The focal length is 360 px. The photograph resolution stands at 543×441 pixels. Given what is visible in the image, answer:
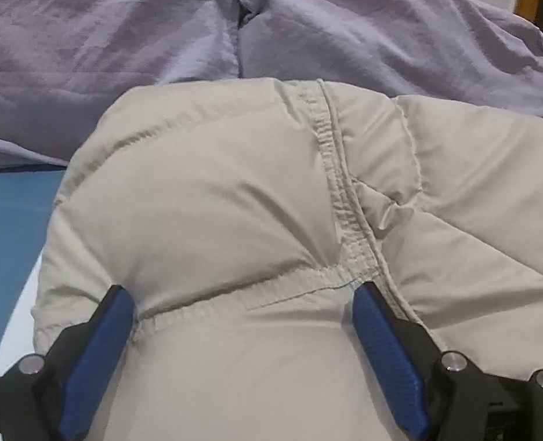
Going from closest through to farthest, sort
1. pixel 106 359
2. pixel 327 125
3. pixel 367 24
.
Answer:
pixel 106 359 < pixel 327 125 < pixel 367 24

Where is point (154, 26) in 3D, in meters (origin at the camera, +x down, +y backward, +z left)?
(-0.193, -0.304, 0.113)

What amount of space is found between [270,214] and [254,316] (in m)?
0.04

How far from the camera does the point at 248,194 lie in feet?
0.41

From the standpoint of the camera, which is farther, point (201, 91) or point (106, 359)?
point (201, 91)

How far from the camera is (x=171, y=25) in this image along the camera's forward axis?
12.34 inches

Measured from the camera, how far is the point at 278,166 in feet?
0.43

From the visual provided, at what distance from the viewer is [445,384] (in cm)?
7.1

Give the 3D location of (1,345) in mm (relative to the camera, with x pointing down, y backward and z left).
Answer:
(81, -167, 167)

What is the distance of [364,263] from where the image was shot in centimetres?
12.8

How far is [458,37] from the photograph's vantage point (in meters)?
0.35

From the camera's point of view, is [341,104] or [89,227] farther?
[341,104]

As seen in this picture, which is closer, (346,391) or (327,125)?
(346,391)

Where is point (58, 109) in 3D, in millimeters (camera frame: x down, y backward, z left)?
(-108, -293, 207)

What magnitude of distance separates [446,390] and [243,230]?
0.08 meters

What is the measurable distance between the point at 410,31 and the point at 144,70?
0.28 meters

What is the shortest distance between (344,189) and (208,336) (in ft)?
0.24

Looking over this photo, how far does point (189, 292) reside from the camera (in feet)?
0.38

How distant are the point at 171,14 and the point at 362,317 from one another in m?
0.34

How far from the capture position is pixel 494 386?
7.0 centimetres

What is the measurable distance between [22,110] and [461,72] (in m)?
0.49

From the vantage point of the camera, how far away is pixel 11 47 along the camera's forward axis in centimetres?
24.9

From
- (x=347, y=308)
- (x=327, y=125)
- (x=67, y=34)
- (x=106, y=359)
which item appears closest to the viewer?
(x=106, y=359)
